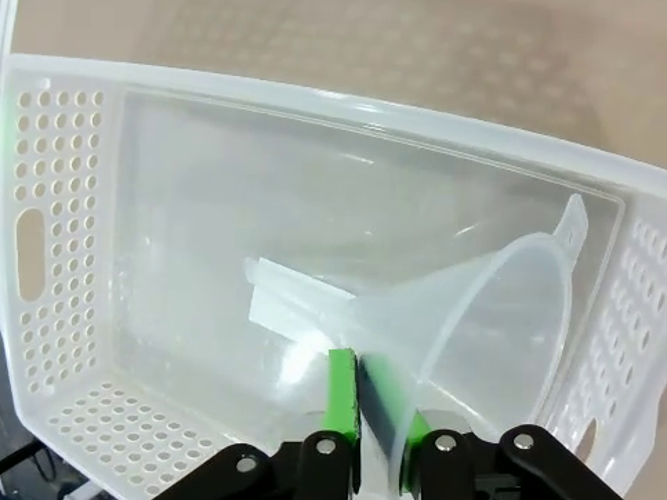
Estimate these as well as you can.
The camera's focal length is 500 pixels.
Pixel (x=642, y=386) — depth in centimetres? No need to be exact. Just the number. 12
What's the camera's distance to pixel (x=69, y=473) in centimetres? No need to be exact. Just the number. 191
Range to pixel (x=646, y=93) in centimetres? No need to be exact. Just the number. 16
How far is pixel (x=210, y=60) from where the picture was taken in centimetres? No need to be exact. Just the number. 24
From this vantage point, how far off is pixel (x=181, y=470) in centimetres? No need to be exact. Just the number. 25
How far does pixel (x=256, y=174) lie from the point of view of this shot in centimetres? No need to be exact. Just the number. 24
